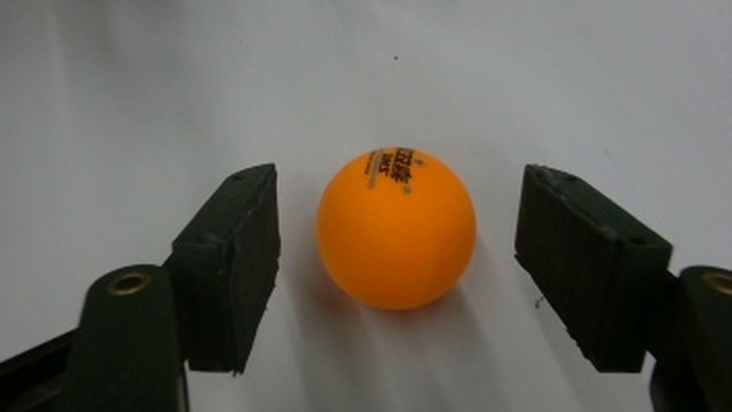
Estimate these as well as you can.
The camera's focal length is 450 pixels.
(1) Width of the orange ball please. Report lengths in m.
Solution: about 0.037 metres
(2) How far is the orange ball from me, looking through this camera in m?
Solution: about 0.095 metres
